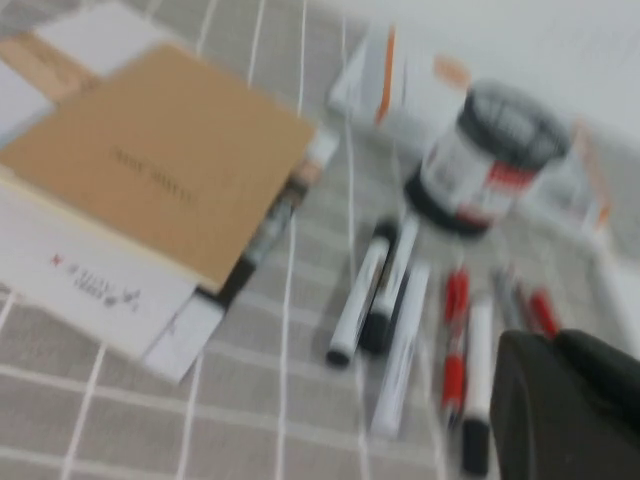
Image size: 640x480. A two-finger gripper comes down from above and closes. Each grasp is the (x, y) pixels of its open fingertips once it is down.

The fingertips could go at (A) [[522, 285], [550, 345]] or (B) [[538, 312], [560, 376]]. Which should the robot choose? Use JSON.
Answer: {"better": "A", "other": "finger_hits_object"}

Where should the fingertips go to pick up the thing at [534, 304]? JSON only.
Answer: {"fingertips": [[517, 294], [556, 335]]}

